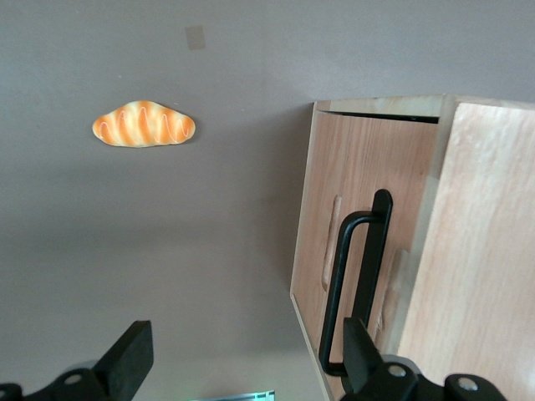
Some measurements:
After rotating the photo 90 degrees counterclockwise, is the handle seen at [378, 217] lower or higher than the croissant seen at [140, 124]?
higher
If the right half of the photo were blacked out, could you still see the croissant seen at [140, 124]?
yes
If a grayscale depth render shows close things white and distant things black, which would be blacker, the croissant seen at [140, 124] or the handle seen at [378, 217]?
the croissant
